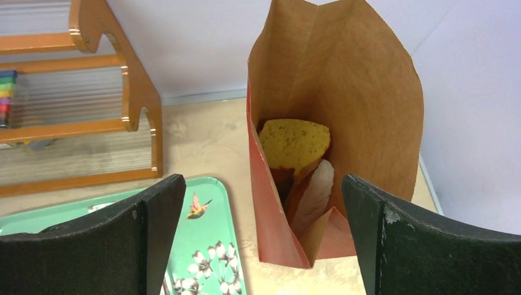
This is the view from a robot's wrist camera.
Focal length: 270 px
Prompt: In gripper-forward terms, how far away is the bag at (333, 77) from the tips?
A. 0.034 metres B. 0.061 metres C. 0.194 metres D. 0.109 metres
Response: C

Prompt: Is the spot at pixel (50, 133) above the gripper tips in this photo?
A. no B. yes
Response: B

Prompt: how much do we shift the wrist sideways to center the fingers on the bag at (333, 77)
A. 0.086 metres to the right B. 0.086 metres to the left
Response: A

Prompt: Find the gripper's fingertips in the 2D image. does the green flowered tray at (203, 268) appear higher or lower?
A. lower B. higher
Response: A

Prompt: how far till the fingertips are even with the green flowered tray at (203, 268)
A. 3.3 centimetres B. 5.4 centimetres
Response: B

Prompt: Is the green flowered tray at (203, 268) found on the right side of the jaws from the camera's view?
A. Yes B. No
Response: B

